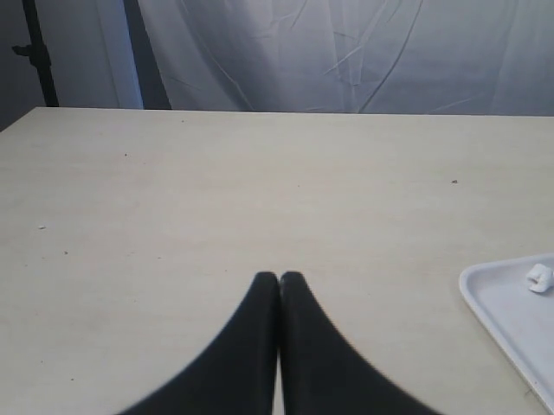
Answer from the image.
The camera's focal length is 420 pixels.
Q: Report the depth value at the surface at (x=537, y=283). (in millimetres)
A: ~353 millimetres
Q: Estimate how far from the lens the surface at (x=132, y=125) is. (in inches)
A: ~25.5 inches
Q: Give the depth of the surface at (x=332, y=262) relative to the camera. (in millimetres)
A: ~391 millimetres
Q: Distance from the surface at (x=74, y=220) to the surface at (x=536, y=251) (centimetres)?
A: ~45.7 centimetres
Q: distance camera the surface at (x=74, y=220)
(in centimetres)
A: ~44.8 centimetres
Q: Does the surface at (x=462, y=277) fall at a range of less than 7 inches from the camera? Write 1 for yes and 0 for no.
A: 0
